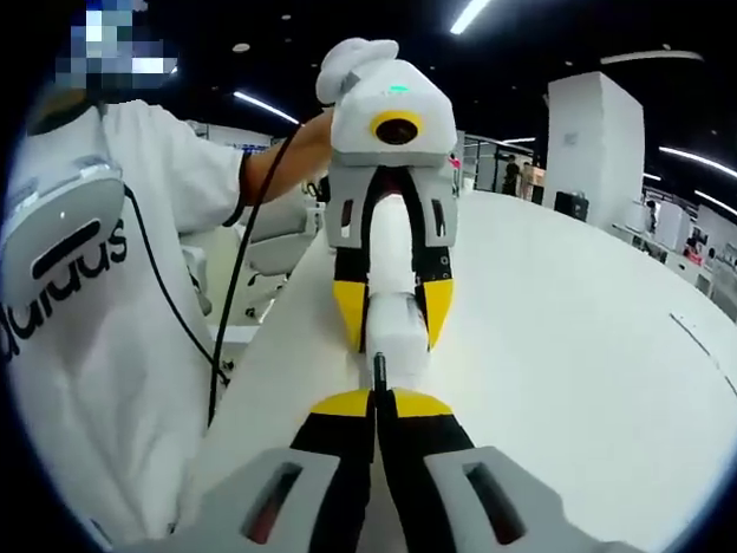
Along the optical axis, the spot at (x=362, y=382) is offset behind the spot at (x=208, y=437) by 5.1 centimeters.
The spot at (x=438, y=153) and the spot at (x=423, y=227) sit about 5.6 centimeters from each other.
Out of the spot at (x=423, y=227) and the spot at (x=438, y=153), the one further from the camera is the spot at (x=423, y=227).
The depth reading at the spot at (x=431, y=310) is 17.0 centimeters.
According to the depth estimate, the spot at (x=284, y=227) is 153.9 centimeters from the camera.
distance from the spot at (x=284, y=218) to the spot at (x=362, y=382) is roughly 154.3 centimeters
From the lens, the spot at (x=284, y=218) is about 152.1 centimeters away.
